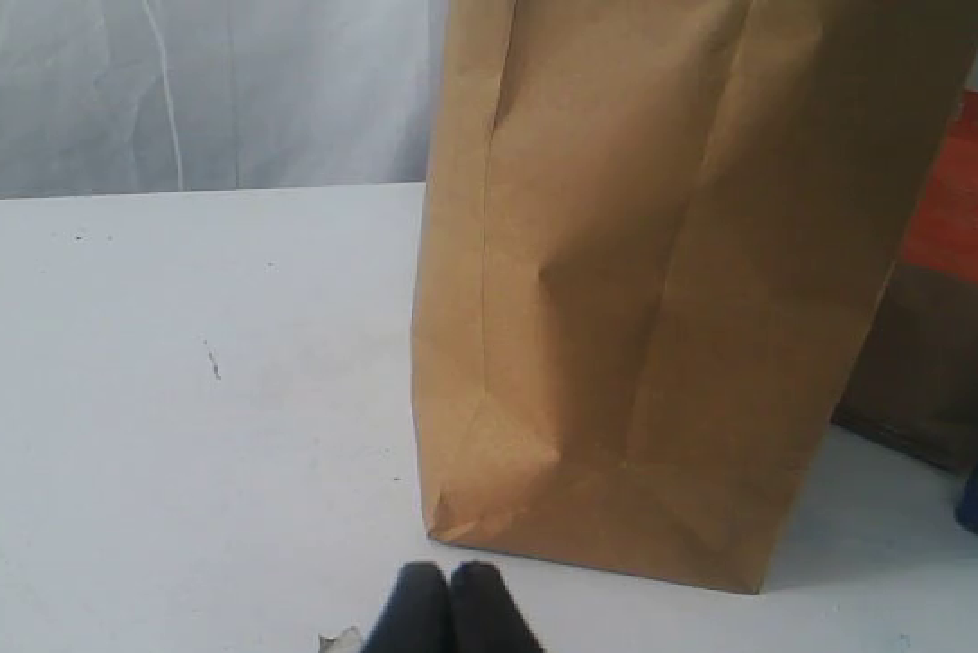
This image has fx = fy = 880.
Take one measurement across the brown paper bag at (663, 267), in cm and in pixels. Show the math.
True size ≈ 16.1 cm
Opposite edges: (424, 234), (877, 297)
Apparent size = √((877 − 424)² + (297 − 234)²) = 457 px
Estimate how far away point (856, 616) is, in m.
0.372
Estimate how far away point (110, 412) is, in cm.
44.7
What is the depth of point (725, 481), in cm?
34.0
